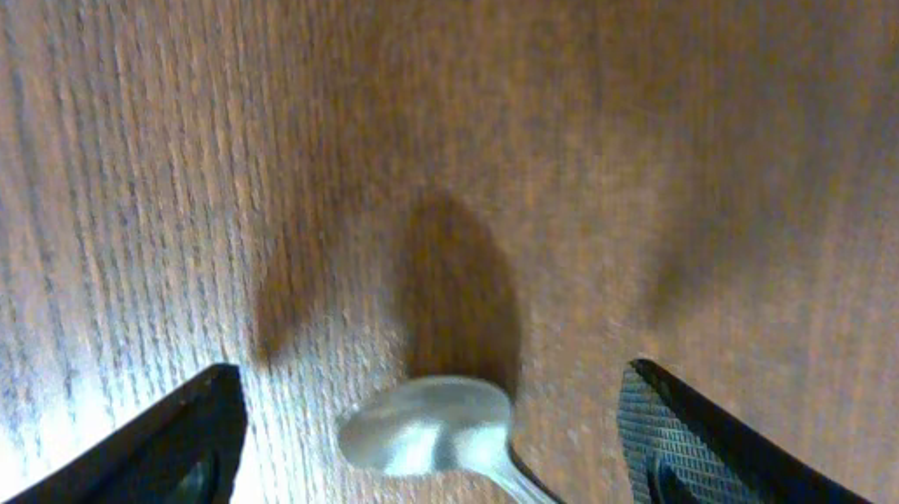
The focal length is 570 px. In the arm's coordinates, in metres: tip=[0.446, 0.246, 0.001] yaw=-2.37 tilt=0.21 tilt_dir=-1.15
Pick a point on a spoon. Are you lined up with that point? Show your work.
Spoon: at (428, 428)
Spot straight below the gripper: (427, 357)
Error right in the picture ~ -0.001 m
Error up in the picture ~ -0.015 m
Picture right, in the arm's axes = (cos(yaw), sin(yaw)) = (cos(-2.37), sin(-2.37)) = (-0.717, -0.697)
Picture up, in the arm's axes = (-sin(yaw), cos(yaw)) = (0.697, -0.717)
Move = error right * picture right + error up * picture up = -0.001 * (-0.717, -0.697) + (-0.015) * (0.697, -0.717) = (-0.010, 0.011) m
Target = tip + move = (0.446, 0.246) + (-0.010, 0.011) = (0.436, 0.257) m
Distance to move = sqrt((-0.010)**2 + 0.011**2) = 0.015 m
Lined up (within 0.02 m)? 0.015 < 0.02, so yes
